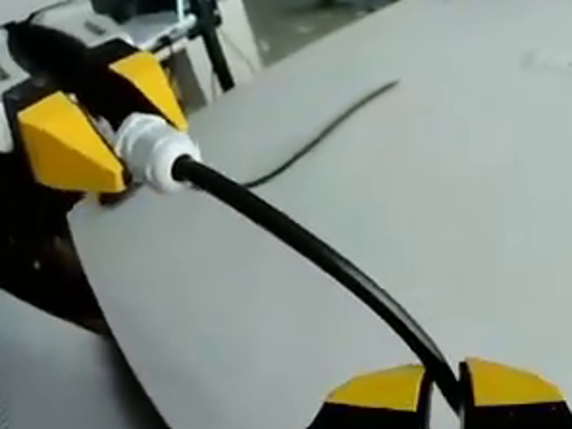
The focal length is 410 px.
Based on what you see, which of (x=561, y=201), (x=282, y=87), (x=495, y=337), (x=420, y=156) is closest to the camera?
(x=495, y=337)

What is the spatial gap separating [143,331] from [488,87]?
47.0cm

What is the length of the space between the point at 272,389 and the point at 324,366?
39mm

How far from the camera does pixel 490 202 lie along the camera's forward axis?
301 mm

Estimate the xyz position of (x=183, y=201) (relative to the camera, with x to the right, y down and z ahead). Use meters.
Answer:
(-0.123, -0.013, 0.477)

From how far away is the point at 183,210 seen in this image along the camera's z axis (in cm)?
46.0

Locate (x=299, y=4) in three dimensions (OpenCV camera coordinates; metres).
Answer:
(0.022, -2.365, 4.262)

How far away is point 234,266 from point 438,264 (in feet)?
0.578

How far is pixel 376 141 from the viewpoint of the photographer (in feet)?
1.405

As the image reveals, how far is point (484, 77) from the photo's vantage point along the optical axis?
0.461 meters

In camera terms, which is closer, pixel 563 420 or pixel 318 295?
pixel 563 420

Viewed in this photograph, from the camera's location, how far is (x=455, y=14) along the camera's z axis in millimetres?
699

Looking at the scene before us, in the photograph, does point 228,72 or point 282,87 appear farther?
point 228,72

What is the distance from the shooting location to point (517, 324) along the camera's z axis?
218 millimetres

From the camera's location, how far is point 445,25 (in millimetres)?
655

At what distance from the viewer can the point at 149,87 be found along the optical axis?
0.482 ft

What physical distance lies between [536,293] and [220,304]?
0.791ft
